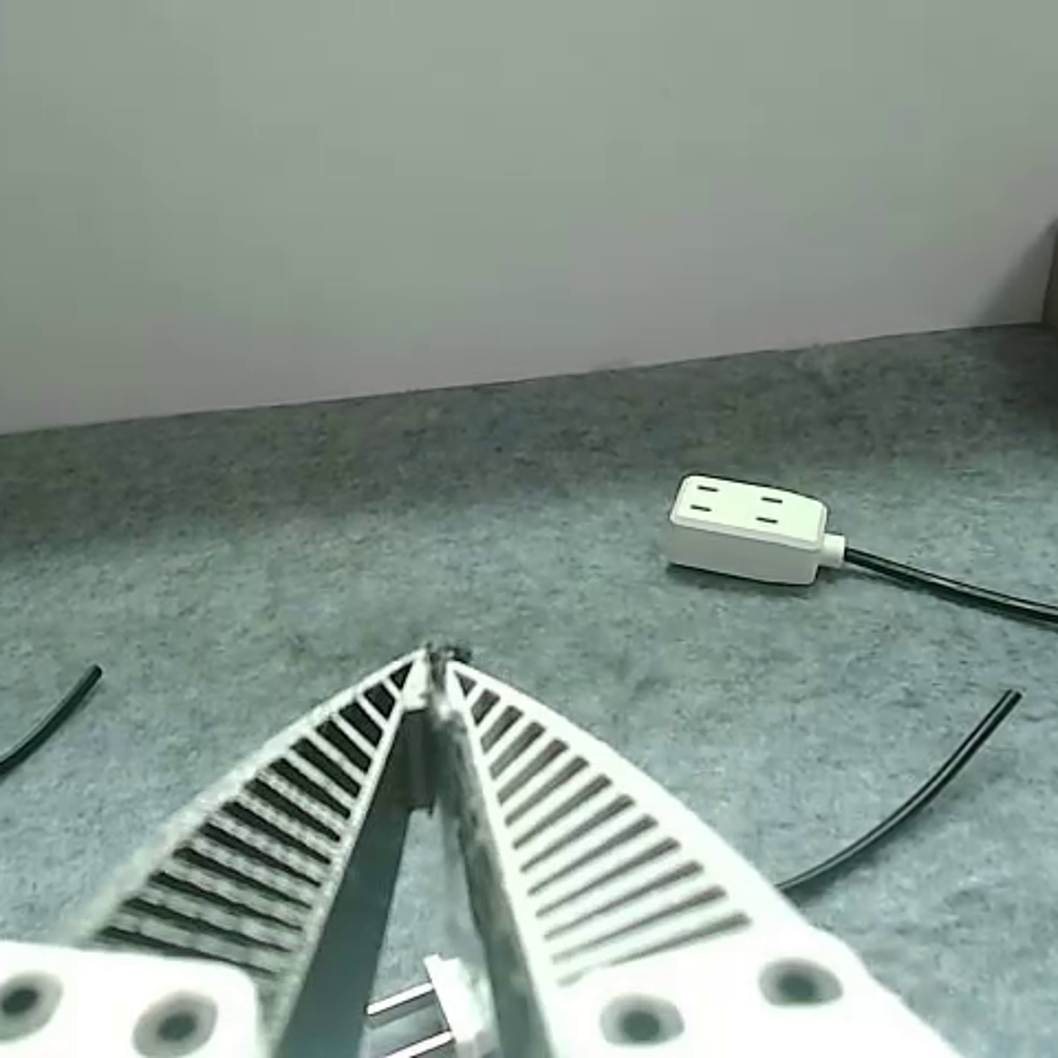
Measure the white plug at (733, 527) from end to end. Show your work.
True span: about 5.6 cm
Edges: (670, 515), (843, 550)
Span in pixels = sqrt((843 - 670)^2 + (550 - 515)^2) = 177 px
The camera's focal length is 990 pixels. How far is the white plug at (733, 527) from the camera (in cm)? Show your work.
Depth = focal length * true span / span in pixels = 990 * 5.6 / 177 = 31.3 cm
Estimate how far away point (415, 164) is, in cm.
41.5
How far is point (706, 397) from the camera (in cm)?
43.5
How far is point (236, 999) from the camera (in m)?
0.073
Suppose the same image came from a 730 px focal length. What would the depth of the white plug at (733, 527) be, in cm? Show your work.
Depth = focal length * true span / span in pixels = 730 * 5.6 / 177 = 23.1 cm
